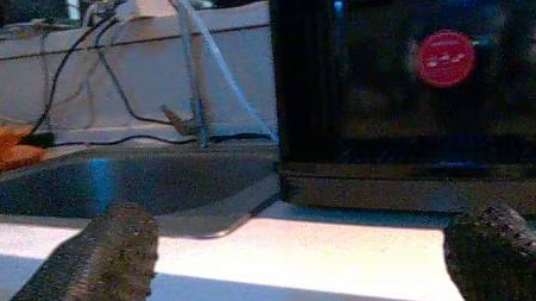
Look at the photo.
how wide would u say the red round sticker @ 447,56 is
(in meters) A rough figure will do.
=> 0.05m
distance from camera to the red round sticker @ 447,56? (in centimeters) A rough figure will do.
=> 41cm
